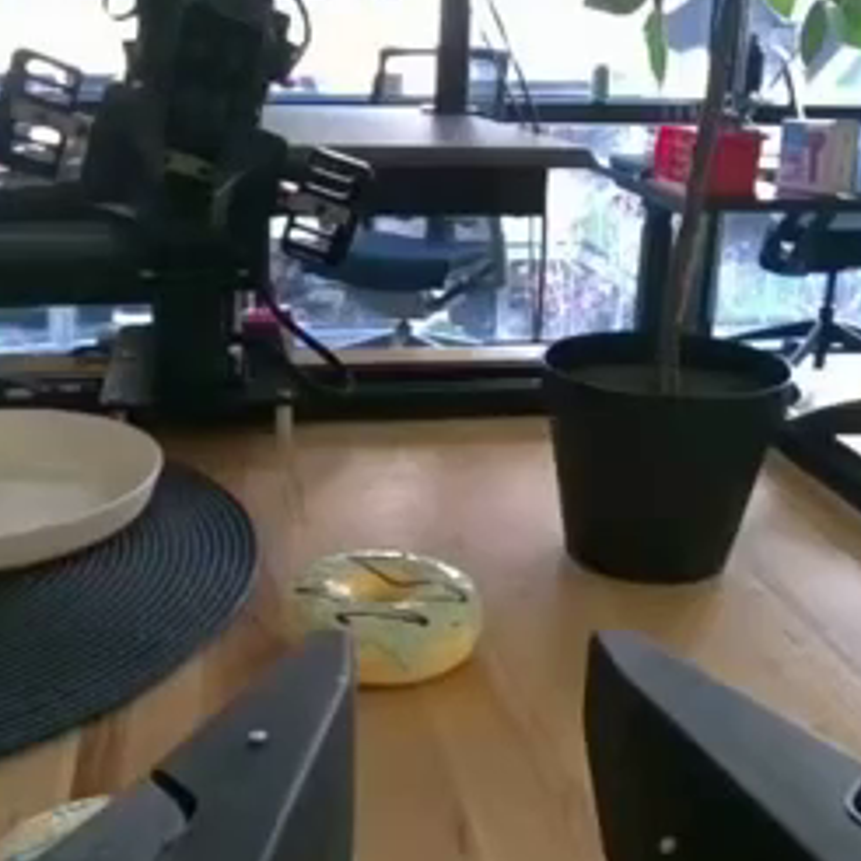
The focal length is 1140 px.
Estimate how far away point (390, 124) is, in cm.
130.3
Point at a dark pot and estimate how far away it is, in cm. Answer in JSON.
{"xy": [659, 456], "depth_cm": 51.0}
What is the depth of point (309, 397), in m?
0.760
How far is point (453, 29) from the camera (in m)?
1.611
